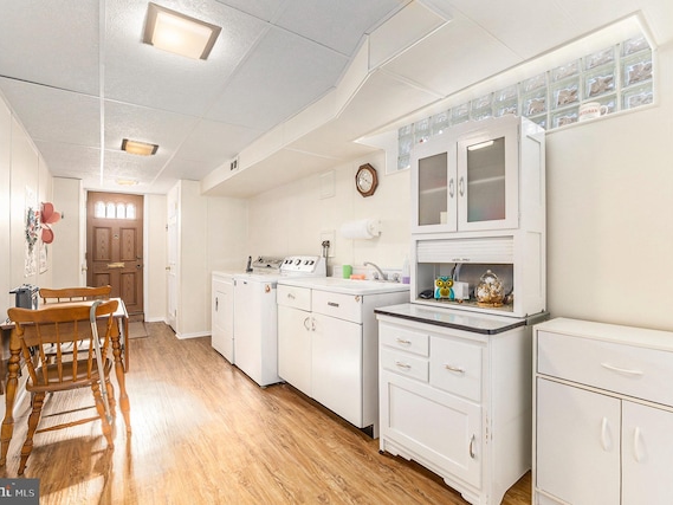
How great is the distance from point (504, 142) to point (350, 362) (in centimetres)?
164

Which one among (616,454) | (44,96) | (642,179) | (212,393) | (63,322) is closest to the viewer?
(616,454)

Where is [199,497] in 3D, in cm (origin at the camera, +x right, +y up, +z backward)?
(-69, -124, -176)

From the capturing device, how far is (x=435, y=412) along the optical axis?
1830mm

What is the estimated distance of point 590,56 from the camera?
6.14ft

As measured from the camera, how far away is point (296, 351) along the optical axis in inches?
118

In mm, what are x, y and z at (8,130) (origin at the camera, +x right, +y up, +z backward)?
(-2431, 904, -2575)

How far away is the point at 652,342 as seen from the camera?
1393 mm

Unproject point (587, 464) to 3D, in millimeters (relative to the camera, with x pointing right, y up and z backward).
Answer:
(1088, -919, -1513)

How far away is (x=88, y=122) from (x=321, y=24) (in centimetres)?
238

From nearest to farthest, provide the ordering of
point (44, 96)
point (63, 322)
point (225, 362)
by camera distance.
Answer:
point (63, 322) → point (44, 96) → point (225, 362)

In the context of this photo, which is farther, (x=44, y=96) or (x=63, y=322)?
(x=44, y=96)

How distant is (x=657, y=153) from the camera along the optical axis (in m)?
1.64

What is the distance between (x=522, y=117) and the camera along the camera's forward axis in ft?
5.96

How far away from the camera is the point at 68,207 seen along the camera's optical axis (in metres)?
5.11

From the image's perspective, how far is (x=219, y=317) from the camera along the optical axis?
425 cm

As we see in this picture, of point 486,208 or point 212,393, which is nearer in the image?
point 486,208

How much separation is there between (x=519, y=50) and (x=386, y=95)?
725mm

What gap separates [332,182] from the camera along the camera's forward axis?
12.1 ft

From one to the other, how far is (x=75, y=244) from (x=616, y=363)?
6293 mm

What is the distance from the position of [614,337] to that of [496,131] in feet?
3.76

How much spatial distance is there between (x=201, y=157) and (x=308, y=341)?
261 cm

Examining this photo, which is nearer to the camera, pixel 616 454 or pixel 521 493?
pixel 616 454
